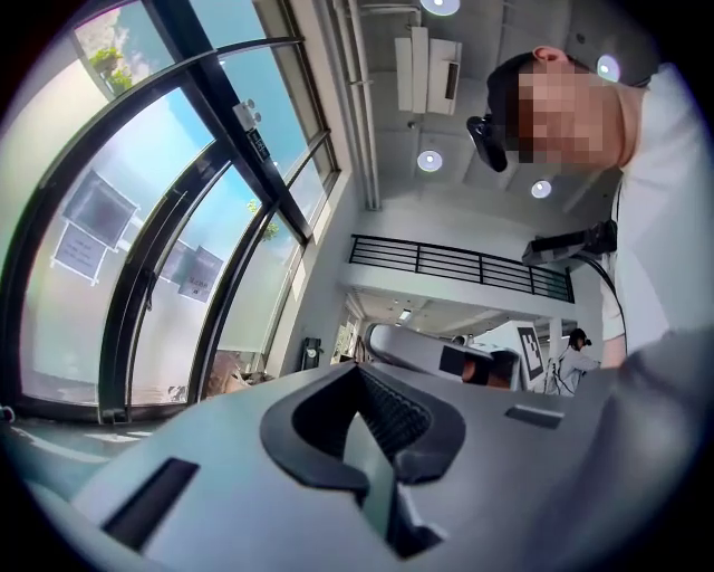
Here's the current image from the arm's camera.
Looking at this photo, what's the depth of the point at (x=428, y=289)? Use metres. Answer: Looks like 3.256 metres.
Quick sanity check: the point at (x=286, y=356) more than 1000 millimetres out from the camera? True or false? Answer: True.
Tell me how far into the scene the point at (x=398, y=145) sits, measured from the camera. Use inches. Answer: I'd say 110.8 inches.
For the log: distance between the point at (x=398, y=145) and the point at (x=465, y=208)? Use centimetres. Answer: 218.5 centimetres
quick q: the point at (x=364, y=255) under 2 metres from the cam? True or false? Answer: False.
